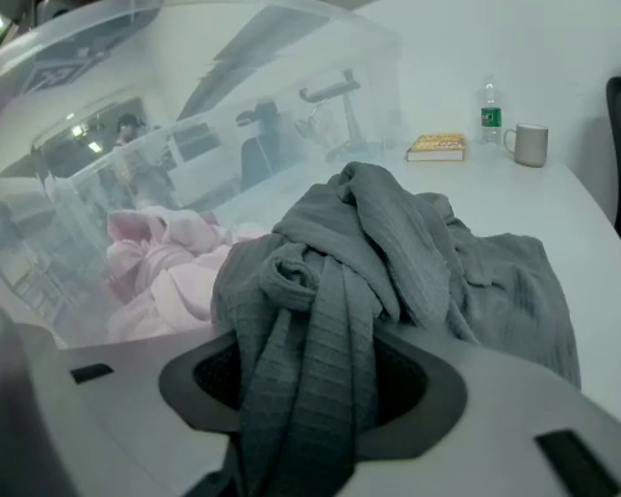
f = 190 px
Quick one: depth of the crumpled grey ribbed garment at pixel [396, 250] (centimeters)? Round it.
It's about 9 centimeters away.
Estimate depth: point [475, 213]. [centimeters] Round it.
Depth: 25 centimeters.
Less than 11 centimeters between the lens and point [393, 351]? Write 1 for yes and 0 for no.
1
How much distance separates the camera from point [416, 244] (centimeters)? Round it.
10 centimeters from the camera.
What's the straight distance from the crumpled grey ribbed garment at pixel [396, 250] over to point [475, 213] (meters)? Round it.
About 0.27 meters apart.
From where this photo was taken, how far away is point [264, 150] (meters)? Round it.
The depth is 0.55 meters.
